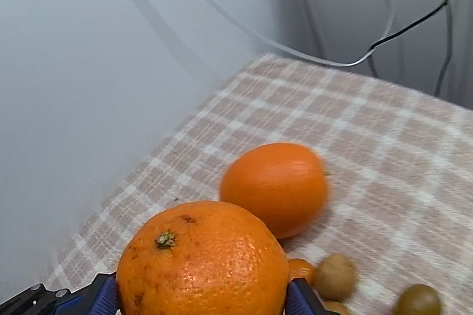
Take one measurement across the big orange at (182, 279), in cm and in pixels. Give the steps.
True size ~ 6.6 cm
Edge pixels: (117, 280), (287, 278)
Apparent size = sqrt((287 - 117)**2 + (280 - 278)**2) = 170 px
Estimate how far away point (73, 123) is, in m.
0.27
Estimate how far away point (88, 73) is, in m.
0.26
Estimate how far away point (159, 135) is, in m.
0.33
